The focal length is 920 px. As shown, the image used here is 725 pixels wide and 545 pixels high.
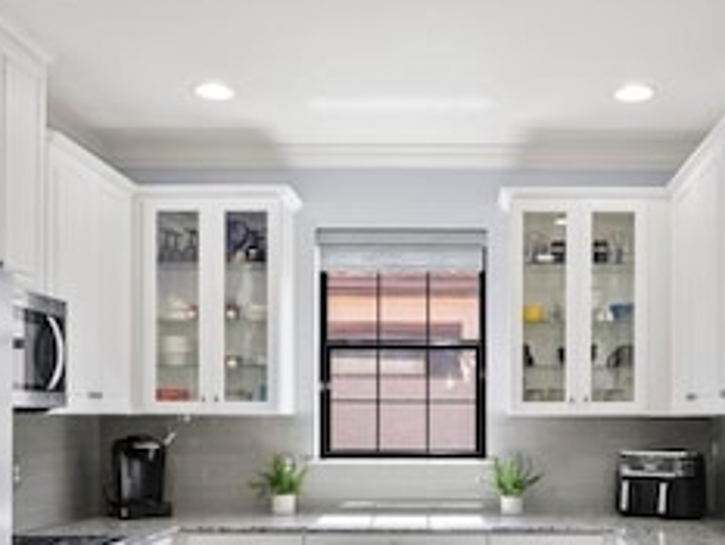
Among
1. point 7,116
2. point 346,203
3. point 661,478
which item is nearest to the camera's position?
point 7,116

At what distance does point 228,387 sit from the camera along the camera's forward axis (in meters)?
4.47

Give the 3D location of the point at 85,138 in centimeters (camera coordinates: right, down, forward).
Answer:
(-130, -60, 477)

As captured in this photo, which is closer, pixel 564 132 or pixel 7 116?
pixel 7 116

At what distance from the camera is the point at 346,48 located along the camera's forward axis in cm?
355

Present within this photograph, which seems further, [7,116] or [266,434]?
[266,434]

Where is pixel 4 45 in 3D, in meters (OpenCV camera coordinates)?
(-1.15, -0.72, 3.36)

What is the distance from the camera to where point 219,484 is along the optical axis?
4.68m

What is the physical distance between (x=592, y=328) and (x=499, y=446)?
2.61ft

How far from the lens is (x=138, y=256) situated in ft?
14.8

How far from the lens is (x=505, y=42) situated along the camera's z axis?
3437 mm

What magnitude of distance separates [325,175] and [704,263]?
207cm

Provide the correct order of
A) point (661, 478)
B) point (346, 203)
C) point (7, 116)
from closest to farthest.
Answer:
point (7, 116), point (661, 478), point (346, 203)

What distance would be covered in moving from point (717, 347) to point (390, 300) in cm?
191

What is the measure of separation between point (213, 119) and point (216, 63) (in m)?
0.75

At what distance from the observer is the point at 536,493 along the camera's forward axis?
4.51 m

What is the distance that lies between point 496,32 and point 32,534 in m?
2.65

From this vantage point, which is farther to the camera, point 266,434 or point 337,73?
point 266,434

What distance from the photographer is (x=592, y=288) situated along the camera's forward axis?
14.3 feet

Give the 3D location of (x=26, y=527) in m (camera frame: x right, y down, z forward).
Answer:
(-1.36, 1.06, 3.85)

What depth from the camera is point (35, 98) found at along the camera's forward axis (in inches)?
140

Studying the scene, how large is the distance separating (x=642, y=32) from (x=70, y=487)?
3163 millimetres

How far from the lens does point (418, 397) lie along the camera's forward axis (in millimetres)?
4764
